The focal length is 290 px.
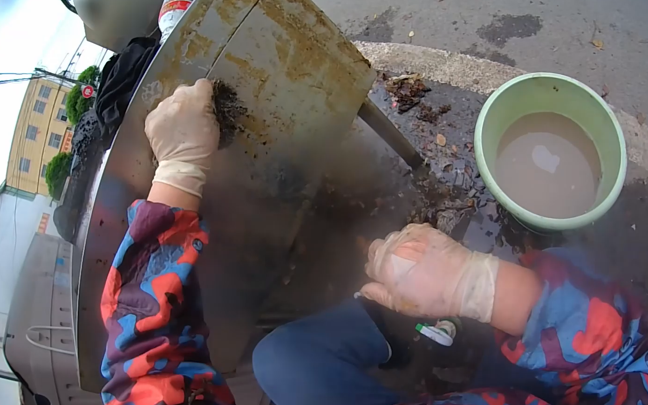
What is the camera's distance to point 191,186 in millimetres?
289

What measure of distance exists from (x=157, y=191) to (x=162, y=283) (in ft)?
0.336

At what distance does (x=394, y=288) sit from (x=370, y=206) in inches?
29.13

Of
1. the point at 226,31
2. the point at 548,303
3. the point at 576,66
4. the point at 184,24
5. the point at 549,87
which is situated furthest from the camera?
the point at 576,66

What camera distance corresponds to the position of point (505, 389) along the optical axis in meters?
0.227

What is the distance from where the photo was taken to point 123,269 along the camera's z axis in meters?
0.226

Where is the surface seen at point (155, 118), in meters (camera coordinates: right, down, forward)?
(-0.191, -0.097, 0.272)

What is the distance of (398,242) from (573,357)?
203 millimetres

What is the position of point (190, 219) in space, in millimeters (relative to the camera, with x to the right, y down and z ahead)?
(-141, 16, 276)

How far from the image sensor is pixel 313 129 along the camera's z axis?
0.496 meters

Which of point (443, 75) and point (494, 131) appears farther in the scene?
point (443, 75)

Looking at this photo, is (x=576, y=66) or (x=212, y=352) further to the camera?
(x=576, y=66)

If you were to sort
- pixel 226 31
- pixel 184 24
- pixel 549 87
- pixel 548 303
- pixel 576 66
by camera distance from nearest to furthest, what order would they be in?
pixel 548 303 < pixel 184 24 < pixel 226 31 < pixel 549 87 < pixel 576 66

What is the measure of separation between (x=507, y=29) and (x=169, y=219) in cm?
118.3

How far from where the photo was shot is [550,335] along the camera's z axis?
0.162 metres

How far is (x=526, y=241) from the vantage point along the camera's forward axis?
620 mm

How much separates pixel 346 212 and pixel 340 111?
52.9 cm

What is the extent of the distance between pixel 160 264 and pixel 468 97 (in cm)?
96.6

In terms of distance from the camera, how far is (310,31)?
0.413 metres

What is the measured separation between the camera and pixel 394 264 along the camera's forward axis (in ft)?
0.787

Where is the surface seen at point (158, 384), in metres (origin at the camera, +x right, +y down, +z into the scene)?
(-0.145, 0.150, 0.175)

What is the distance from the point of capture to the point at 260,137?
42.9 cm
